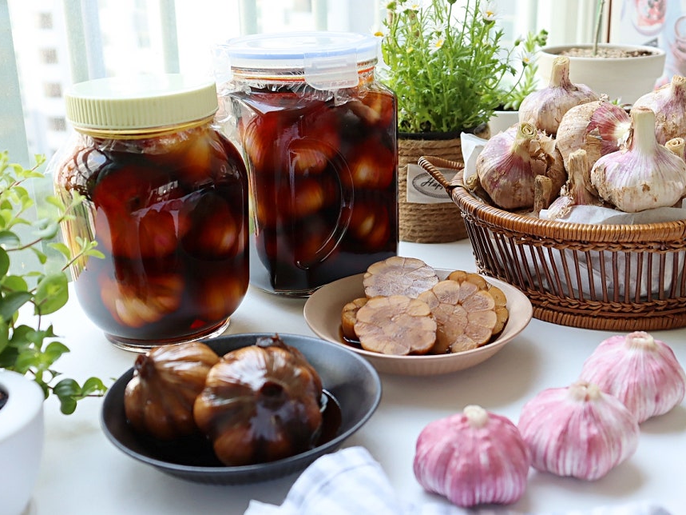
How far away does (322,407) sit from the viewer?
58 centimetres

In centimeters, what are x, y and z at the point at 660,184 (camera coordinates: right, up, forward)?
(28, 6, 69)

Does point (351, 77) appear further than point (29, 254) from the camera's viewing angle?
No

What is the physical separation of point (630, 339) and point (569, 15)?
1334 mm

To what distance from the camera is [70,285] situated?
0.99m

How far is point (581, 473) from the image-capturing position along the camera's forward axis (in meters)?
0.52

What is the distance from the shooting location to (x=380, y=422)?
0.62m

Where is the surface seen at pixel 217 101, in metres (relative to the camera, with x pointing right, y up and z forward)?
(-0.11, 0.14, 0.71)

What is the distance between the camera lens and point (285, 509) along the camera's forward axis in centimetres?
47

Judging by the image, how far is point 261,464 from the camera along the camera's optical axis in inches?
19.6

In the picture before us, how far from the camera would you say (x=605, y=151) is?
0.77m

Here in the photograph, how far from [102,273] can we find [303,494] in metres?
0.31

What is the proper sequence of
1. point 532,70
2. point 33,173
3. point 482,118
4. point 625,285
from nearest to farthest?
point 33,173, point 625,285, point 482,118, point 532,70

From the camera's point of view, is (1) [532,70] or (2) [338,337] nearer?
(2) [338,337]

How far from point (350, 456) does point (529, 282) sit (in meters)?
0.35

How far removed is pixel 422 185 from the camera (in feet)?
3.13

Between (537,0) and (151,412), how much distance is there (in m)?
1.45

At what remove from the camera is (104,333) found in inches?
31.0

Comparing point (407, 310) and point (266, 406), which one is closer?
point (266, 406)

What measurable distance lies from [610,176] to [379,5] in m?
0.80

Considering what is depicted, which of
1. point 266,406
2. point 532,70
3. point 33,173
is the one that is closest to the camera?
point 266,406

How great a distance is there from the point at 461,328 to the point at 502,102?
50 centimetres

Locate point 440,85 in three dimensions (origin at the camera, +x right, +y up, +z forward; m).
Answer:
(0.12, 0.20, 0.94)
